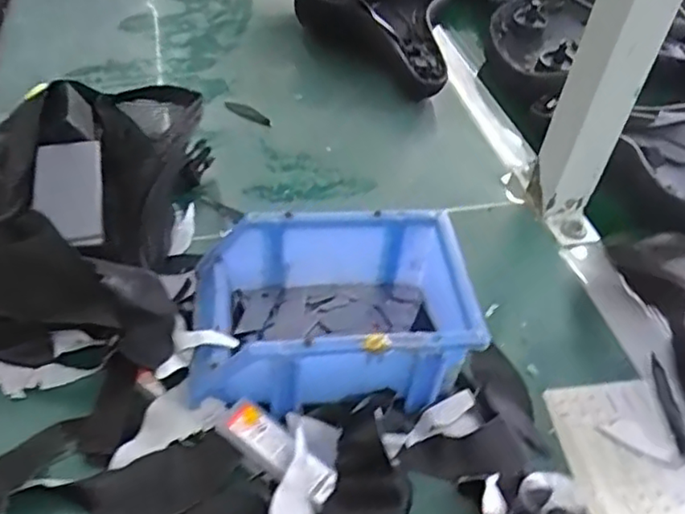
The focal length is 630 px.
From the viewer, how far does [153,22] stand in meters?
0.813

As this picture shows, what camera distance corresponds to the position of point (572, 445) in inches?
16.11

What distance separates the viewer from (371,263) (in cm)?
47.9

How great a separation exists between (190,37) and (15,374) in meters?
0.540

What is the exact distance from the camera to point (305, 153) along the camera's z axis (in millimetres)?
632

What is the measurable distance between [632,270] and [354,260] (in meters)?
0.205

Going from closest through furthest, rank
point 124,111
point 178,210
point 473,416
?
point 473,416, point 178,210, point 124,111

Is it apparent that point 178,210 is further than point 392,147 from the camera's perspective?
No

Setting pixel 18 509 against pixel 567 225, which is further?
pixel 567 225

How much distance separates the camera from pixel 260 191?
59.4cm

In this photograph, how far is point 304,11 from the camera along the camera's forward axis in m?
0.823

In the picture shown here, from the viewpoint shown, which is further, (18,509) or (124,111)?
(124,111)

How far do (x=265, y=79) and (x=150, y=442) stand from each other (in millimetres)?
512

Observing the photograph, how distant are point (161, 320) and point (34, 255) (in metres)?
0.101

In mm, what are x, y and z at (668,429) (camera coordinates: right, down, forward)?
(220, 116, 425)

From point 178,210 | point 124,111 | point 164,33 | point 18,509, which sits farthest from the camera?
point 164,33

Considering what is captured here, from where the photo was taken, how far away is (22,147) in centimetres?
52.8

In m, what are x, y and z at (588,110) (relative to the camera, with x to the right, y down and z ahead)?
(0.194, -0.116, 0.498)

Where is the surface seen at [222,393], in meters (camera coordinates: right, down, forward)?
(-0.073, 0.083, 0.383)

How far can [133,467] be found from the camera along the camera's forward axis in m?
0.372

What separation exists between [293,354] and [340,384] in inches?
2.23

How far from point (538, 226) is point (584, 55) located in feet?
0.513

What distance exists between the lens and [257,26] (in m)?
0.864
